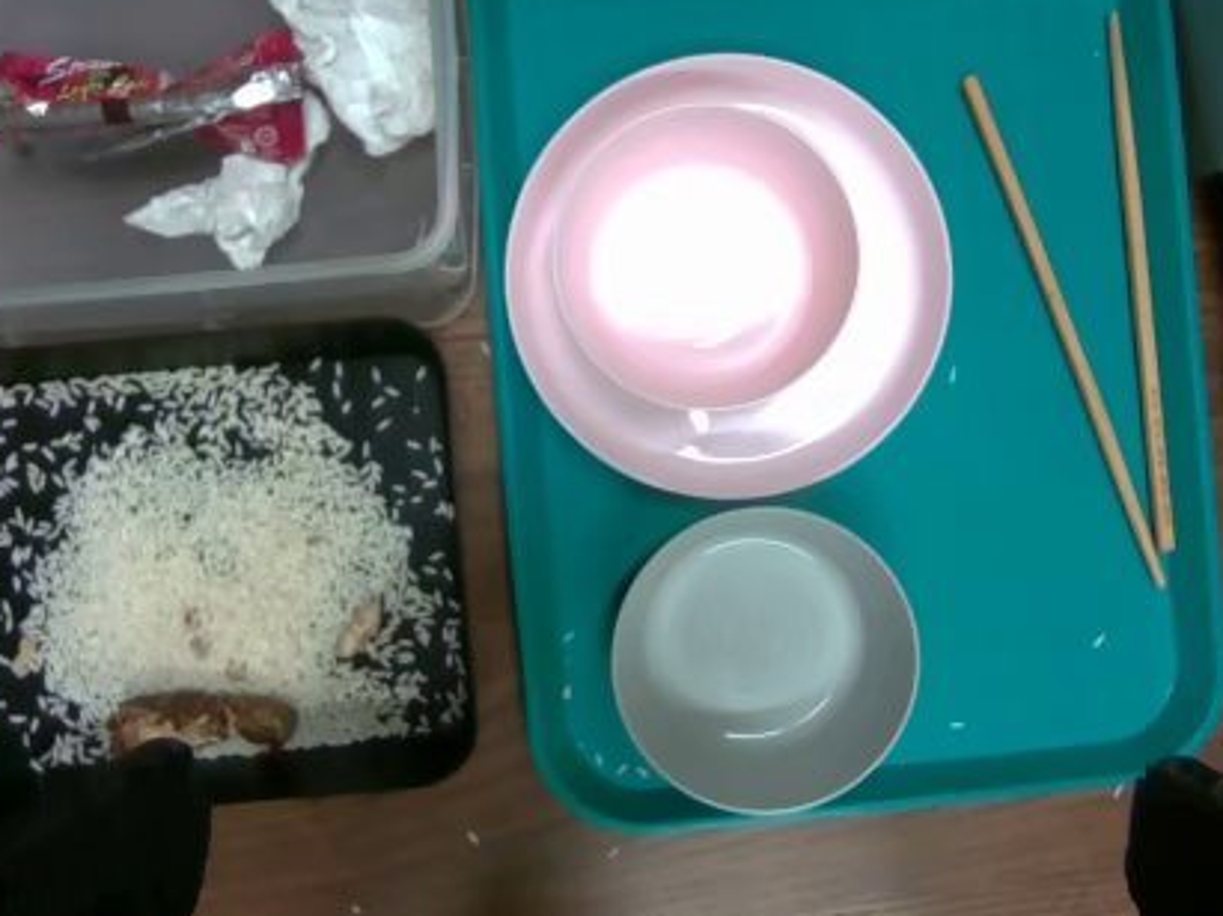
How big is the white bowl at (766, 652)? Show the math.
Actual size: about 12.0 cm
Opposite edges: (766, 510), (766, 813)
Apparent size = 813 - 510 = 303 px
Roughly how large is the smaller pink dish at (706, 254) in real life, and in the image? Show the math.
Actual size: about 11.8 cm
Opposite edges: (554, 255), (858, 255)
Apparent size = 858 - 554 = 304 px
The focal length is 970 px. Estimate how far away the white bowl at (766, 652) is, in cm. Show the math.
Depth = focal length * actual size / apparent size = 970 * 12.0 / 303 = 38.4 cm
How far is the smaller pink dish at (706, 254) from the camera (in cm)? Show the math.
Depth = focal length * actual size / apparent size = 970 * 11.8 / 304 = 37.7 cm
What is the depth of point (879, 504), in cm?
42.6
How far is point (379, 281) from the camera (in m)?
0.356
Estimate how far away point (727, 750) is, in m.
0.402
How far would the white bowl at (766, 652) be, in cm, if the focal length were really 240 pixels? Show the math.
Depth = focal length * actual size / apparent size = 240 * 12.0 / 303 = 9.5 cm
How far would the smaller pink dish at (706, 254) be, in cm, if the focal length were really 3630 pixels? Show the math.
Depth = focal length * actual size / apparent size = 3630 * 11.8 / 304 = 140.9 cm
